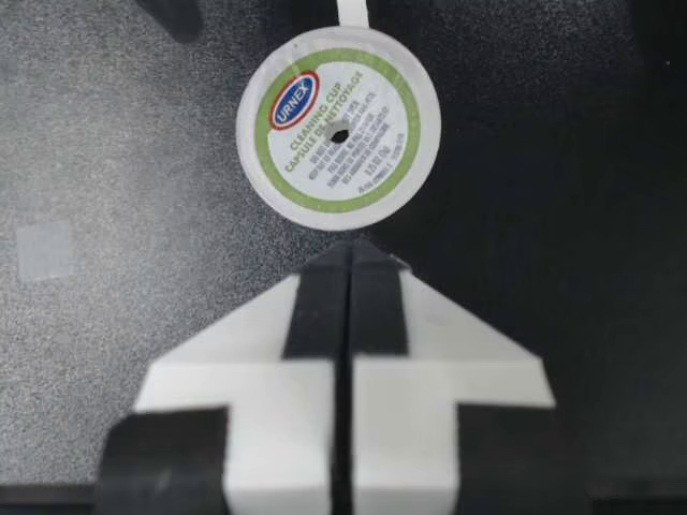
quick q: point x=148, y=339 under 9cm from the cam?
no
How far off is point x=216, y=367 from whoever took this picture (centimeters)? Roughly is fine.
About 7cm from the camera.
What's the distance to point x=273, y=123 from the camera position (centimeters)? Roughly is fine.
Roughly 17cm.
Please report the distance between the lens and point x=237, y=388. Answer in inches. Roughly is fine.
About 3in.
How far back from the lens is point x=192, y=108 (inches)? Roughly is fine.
Looks like 8in.
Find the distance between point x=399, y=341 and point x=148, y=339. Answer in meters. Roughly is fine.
That's roughly 0.14m.
